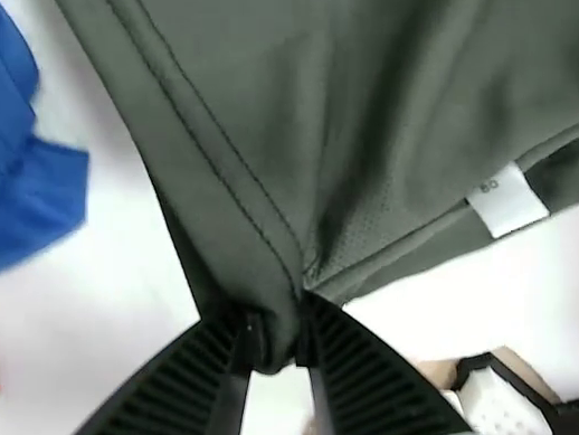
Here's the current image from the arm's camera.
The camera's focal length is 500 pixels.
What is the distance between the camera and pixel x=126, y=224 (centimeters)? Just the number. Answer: 18.8
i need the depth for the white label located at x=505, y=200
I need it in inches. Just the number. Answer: 6.9
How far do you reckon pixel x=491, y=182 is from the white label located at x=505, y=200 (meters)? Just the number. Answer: 0.010
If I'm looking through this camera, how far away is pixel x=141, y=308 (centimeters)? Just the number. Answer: 20.7
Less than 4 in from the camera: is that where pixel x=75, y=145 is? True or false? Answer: false
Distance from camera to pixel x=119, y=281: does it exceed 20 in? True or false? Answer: false
